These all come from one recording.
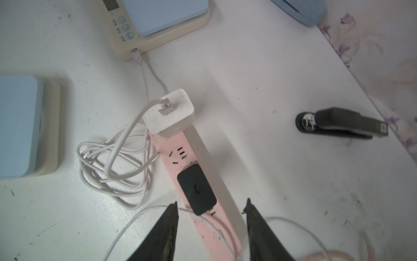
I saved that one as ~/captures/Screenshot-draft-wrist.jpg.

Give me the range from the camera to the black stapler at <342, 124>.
The z-distance from the camera to the black stapler at <342, 124> is 21.4 cm.
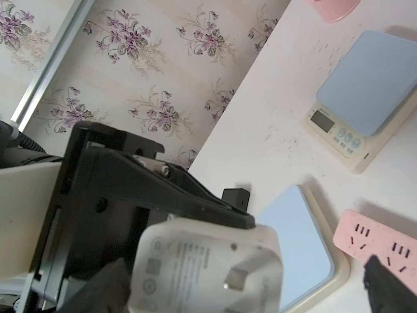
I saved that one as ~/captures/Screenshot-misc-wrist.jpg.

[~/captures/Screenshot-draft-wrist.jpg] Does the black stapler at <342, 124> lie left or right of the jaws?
For alignment with the black stapler at <342, 124>, the direction of travel is right.
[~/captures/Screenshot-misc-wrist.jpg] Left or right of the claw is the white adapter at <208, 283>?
To bring the tool in line with the white adapter at <208, 283>, nudge it left.
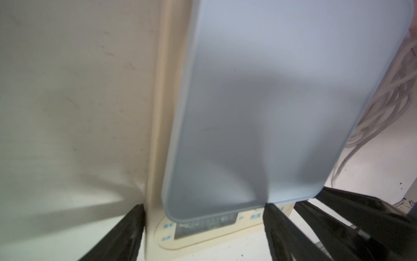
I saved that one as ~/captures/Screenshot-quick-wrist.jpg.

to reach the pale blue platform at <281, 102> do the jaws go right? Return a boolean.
True
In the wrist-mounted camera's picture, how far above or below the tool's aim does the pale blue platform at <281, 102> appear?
From the hand camera's perspective, the pale blue platform at <281, 102> is offset from the gripper centerline by 6.6 cm up.
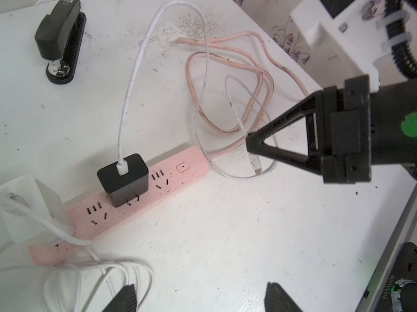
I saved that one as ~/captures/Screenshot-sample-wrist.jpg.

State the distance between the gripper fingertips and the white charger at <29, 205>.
Straight-line range from the fingertips to the white charger at <29, 205>: 17.9 cm.
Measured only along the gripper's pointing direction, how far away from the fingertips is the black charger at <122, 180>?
In the pointing direction, the distance still to close between the jaws and the black charger at <122, 180> is 13.0 cm.
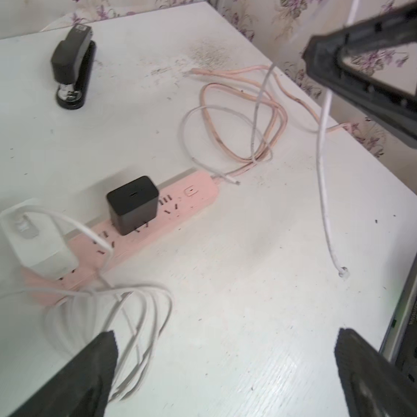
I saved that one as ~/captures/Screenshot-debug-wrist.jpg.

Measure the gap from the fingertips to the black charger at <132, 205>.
The black charger at <132, 205> lies roughly 18.5 cm from the fingertips.
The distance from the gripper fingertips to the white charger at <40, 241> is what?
From the end effector fingertips to the white charger at <40, 241> it is 19.1 cm.
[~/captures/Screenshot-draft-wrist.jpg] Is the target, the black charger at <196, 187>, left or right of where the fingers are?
Horizontally, the black charger at <196, 187> is offset from the gripper to the left.
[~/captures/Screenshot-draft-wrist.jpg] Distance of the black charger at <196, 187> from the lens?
The photo places the black charger at <196, 187> at a depth of 15.9 cm.
